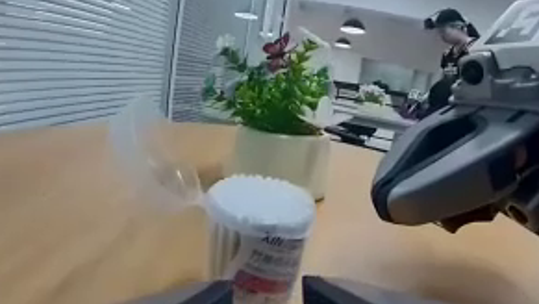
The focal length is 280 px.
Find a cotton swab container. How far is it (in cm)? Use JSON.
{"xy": [258, 251], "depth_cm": 12.3}
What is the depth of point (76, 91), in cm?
66.2
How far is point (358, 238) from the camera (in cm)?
25.5
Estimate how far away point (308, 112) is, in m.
0.291
